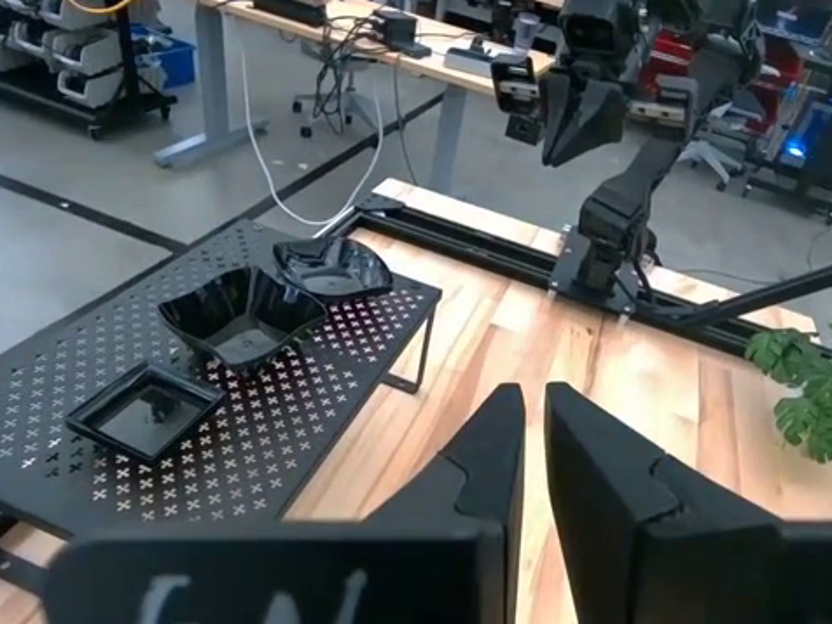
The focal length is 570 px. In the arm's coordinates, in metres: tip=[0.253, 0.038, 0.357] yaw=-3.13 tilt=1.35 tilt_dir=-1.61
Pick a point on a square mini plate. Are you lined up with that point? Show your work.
Square mini plate: at (137, 416)
Going straight down, the gripper lands: below the picture
Gap right in the picture ≈ -0.185 m
Gap up in the picture ≈ 0.176 m
Picture right, in the arm's axes = (cos(yaw), sin(yaw)) = (cos(-3.13), sin(-3.13)) = (-1.000, -0.012)
Picture up, in the arm's axes = (-sin(yaw), cos(yaw)) = (0.012, -1.000)
Move = gap right × picture right + gap up × picture up = -0.185 × (-1.000, -0.012) + 0.176 × (0.012, -1.000) = (0.187, -0.174) m
Target = tip + move = (0.253, 0.038) + (0.187, -0.174) = (0.440, -0.136) m
Distance to move = √(0.187² + (-0.174)²) = 0.255 m
Lined up (within 0.02 m)? 0.255 ≥ 0.02, so no
